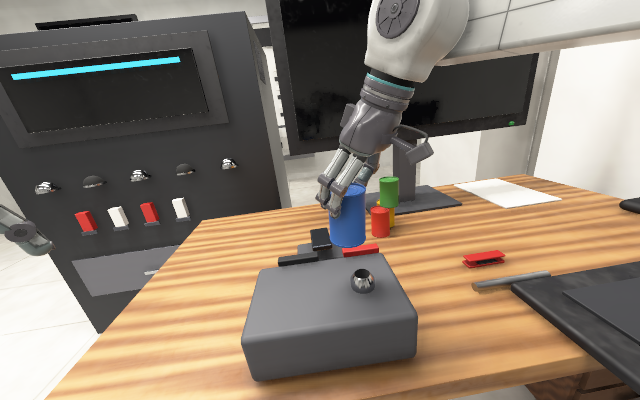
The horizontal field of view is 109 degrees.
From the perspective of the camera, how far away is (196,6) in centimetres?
351.1

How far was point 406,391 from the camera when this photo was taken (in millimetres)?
349

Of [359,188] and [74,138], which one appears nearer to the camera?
[359,188]

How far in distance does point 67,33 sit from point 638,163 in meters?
2.40

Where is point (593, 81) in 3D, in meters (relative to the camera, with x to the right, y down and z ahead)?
(1.228, -0.532, 1.035)

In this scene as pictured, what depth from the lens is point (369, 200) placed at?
104.0 cm

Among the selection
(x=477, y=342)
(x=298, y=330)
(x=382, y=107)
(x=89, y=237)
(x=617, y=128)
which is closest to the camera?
(x=382, y=107)

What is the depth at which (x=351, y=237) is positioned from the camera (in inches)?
14.22

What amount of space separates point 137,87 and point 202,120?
284 mm

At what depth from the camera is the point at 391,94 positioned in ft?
0.83

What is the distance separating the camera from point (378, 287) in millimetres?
415

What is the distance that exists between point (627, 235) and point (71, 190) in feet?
7.10

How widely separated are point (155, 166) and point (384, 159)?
4.12m

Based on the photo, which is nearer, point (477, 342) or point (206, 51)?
point (477, 342)

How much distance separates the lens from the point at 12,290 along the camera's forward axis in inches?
80.86

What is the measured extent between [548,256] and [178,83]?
1.45m

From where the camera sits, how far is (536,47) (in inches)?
8.55

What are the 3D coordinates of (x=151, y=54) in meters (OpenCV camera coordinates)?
(-0.719, -0.621, 0.984)

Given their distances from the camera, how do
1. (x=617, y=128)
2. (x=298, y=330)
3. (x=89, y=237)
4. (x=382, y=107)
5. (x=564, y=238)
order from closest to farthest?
(x=382, y=107)
(x=298, y=330)
(x=564, y=238)
(x=617, y=128)
(x=89, y=237)

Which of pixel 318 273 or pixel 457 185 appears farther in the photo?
pixel 457 185

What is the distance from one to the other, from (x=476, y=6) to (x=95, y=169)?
5.137ft

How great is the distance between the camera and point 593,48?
1019 mm

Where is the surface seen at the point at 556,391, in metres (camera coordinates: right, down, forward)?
(0.811, 0.657, 0.791)
